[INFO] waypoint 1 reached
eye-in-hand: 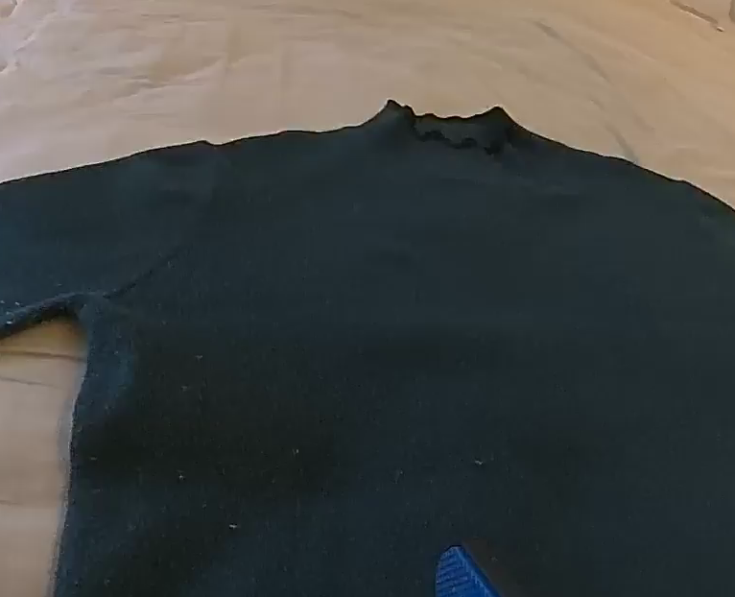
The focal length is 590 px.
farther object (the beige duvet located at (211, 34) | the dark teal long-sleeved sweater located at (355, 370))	the beige duvet
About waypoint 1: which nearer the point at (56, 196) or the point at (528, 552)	the point at (528, 552)
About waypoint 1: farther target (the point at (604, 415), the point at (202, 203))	the point at (202, 203)
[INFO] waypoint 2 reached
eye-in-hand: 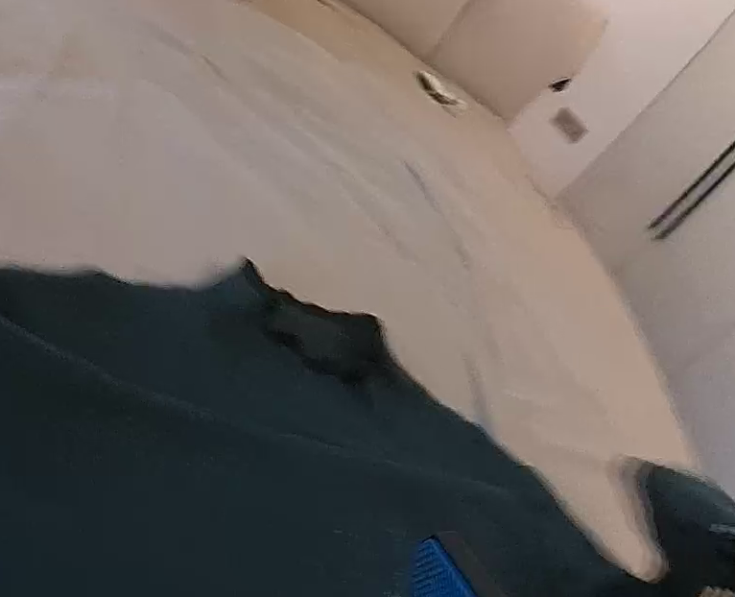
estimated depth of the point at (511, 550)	425 mm
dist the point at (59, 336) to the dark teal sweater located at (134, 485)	80 mm
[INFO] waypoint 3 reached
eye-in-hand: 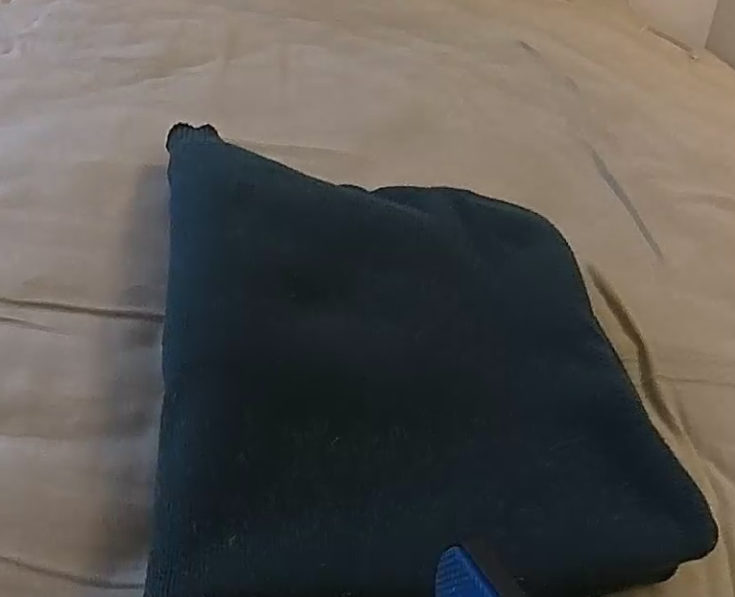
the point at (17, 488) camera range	195 mm
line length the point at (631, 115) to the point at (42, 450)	818 mm
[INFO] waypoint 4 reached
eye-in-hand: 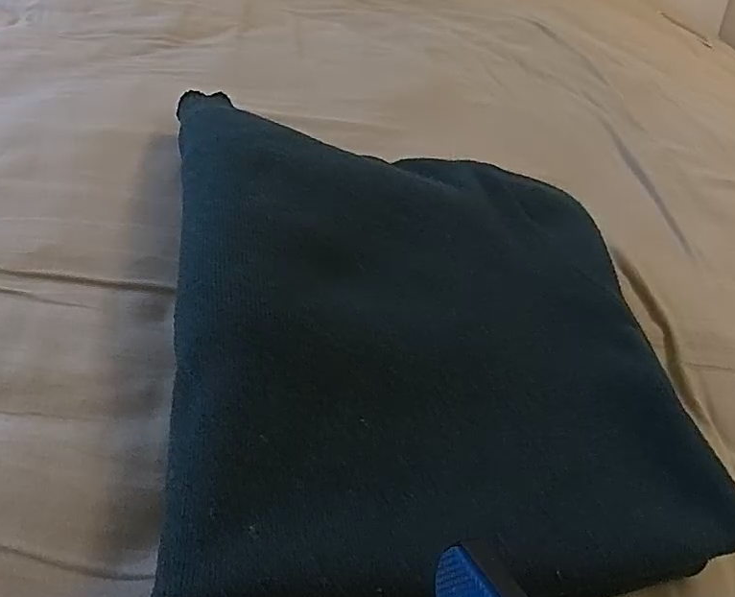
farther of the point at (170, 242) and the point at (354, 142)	the point at (354, 142)
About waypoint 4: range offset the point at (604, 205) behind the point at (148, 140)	69 mm
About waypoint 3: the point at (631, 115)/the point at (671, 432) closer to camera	the point at (671, 432)
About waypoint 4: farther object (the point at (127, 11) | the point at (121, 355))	the point at (127, 11)
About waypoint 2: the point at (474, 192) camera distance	1099 mm
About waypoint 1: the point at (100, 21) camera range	804 mm
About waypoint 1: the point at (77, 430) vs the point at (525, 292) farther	the point at (525, 292)
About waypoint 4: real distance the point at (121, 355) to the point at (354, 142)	241 mm
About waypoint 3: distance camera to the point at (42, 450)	212 mm
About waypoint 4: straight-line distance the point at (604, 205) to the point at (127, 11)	526 mm
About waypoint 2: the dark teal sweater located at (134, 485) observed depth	234 mm
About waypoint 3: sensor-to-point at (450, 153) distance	504 mm
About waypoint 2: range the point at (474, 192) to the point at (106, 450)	958 mm
